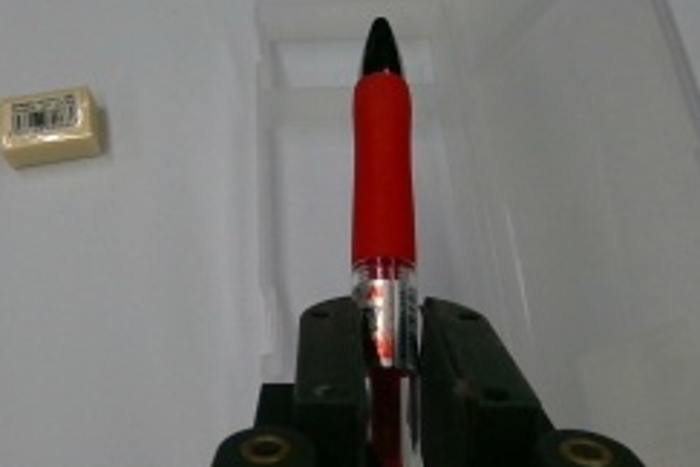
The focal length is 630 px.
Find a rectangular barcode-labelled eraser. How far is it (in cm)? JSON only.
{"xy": [47, 122], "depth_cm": 21.9}
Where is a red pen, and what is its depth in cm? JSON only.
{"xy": [381, 298], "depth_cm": 9.9}
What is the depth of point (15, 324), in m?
0.20
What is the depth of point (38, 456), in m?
0.19
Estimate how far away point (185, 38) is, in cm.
24.9
